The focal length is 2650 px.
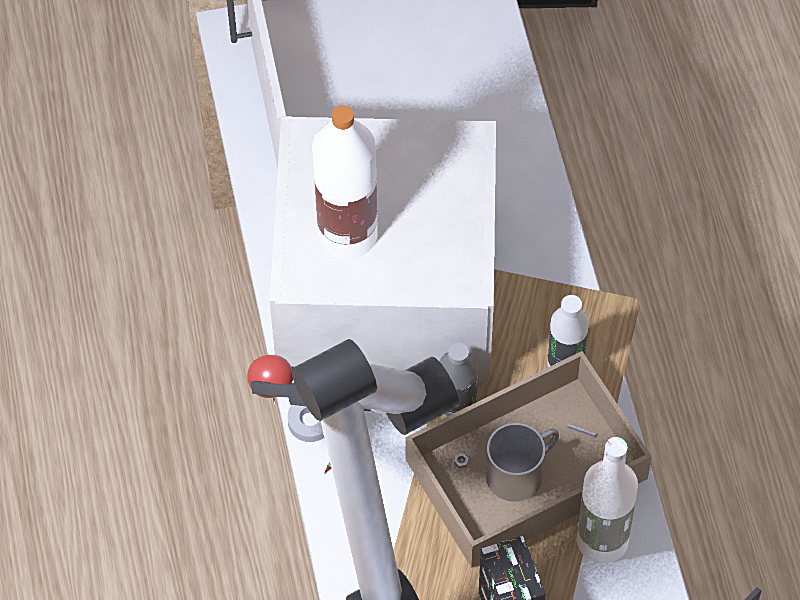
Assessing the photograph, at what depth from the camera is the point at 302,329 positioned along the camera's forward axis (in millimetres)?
3880

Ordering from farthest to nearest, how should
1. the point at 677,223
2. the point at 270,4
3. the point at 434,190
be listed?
the point at 677,223 → the point at 270,4 → the point at 434,190

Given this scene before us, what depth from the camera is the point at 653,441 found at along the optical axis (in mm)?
4637

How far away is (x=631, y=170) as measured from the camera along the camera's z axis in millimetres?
4918

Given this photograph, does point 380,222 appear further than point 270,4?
No

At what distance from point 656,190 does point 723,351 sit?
35.6 cm

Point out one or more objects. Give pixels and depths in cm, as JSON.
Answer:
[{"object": "bottle", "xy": [607, 505], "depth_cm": 369.1}]

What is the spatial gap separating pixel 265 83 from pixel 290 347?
45.5 centimetres

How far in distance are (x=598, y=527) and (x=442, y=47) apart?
37.31 inches

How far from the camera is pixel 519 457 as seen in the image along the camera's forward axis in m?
3.934

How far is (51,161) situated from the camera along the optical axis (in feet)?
16.189

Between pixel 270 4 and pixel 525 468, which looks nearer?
pixel 525 468

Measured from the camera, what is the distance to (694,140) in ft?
16.243

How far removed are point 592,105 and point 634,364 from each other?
559mm

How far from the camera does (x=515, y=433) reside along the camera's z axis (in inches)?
153.12

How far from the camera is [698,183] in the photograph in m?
4.903

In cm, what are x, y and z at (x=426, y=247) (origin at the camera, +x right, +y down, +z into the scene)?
(3.9, -7.7, 386.2)

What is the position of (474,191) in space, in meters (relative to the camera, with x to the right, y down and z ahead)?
(0.110, -0.160, 3.909)
